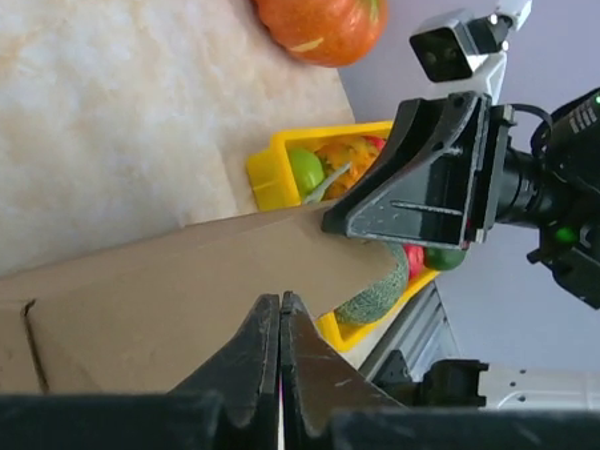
As seen in the photo, which lies farther from the camera: the spot at 198,156 or the spot at 382,265? Tell me briefly.
=> The spot at 198,156 is further.
How far away does the spot at 329,449 sit from the point where this was shot? Tell me briefly.
=> Estimated at 3.7cm.
Which of these is closer to the viewer: the spot at 216,337 or the spot at 149,52? Tell me briefly.
=> The spot at 216,337 is closer.
does the spot at 518,19 sit closer to the lens than the spot at 358,310 does
Reply YES or NO.
=> YES
What's the as-the-crow-flies distance from the spot at 198,156 to the spot at 382,265? Tell me briefly.
=> 25.3cm or so.
What's the straight distance from the spot at 149,52 over to the spot at 216,337? Tell me briefly.
=> Close to 37.1cm.
Next, the distance between the spot at 358,310 and the spot at 329,449. Tell me briefly.
=> ~53.0cm
